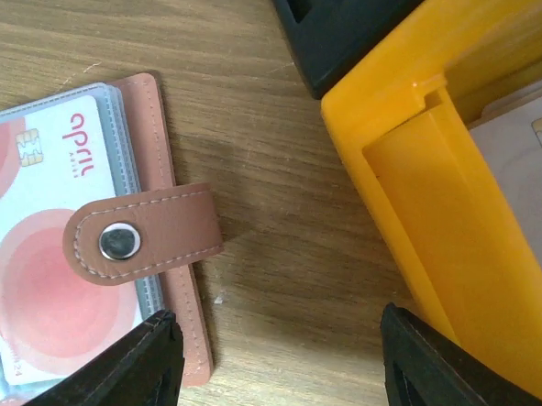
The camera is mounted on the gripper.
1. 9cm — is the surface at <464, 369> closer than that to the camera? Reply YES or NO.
YES
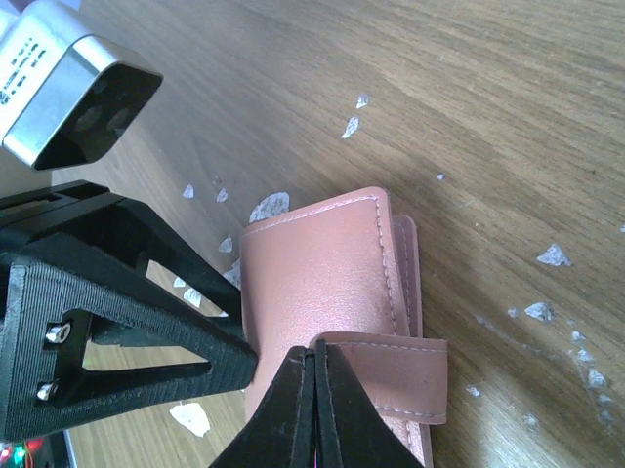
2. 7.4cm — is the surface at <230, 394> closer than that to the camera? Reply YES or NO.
NO
